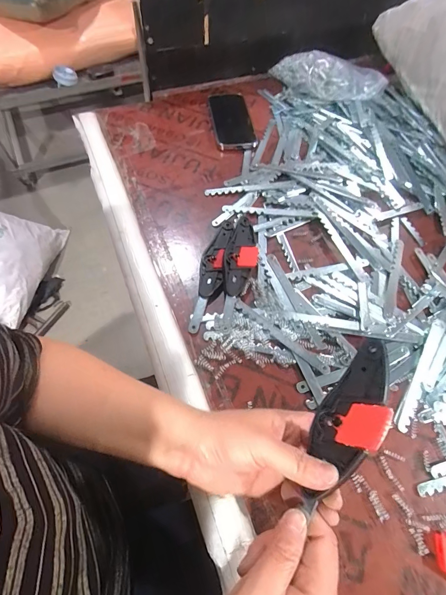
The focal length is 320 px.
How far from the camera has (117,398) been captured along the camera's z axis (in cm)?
27.8

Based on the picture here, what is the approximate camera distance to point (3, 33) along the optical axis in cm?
113.9

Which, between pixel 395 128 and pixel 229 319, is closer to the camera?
pixel 229 319

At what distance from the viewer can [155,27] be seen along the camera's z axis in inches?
21.15

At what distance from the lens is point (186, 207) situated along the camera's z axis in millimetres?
495

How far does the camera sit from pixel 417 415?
36.2 centimetres

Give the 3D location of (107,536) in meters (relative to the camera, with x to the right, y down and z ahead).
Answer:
(-0.124, 0.256, 0.339)

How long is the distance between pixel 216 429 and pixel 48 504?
0.389ft

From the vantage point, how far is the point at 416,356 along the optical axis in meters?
0.389

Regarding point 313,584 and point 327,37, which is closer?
point 313,584

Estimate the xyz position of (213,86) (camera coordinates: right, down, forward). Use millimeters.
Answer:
(-19, -417, 627)

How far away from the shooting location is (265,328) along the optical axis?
1.318ft

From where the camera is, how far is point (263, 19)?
0.560 meters

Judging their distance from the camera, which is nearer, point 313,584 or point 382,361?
point 313,584

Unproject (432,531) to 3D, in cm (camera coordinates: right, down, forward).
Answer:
(20.7, 23.2, 31.4)

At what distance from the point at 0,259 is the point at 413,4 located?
1.226m

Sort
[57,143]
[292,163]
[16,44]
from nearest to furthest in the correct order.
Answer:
[292,163], [16,44], [57,143]

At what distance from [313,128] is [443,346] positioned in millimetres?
427

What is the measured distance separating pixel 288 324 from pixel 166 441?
21.1 centimetres

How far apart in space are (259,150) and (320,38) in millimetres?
336

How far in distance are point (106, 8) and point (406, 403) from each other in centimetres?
163.5

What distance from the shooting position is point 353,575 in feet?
0.969

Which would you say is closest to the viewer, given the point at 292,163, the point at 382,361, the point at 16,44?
the point at 382,361
